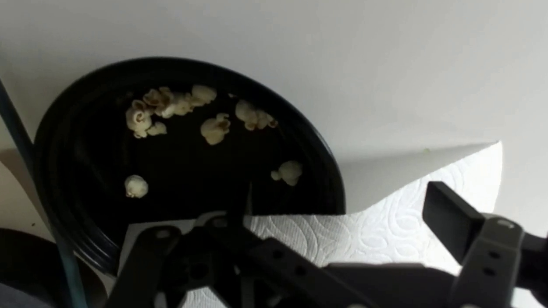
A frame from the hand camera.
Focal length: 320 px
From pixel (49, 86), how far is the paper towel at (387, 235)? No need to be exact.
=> 9 inches
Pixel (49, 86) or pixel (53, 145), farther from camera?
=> pixel (49, 86)
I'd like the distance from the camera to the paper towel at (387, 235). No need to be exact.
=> 8 inches
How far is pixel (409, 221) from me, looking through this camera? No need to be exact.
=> 8 inches
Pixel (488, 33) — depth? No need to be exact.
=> 7 inches
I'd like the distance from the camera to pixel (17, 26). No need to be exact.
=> 7 inches
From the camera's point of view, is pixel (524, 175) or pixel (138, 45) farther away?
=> pixel (524, 175)
